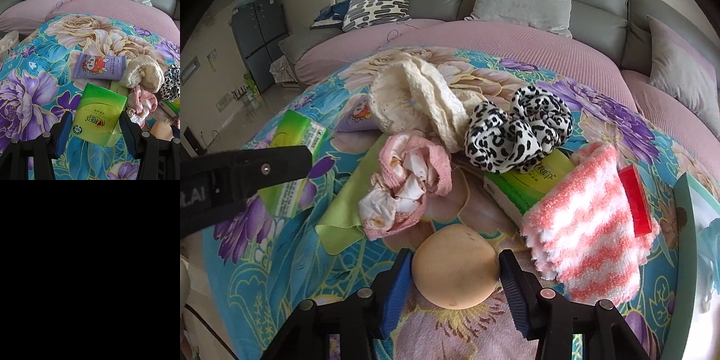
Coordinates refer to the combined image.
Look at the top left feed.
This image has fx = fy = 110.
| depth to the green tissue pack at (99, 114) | 0.11 meters |
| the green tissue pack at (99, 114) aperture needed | 0.05 meters |
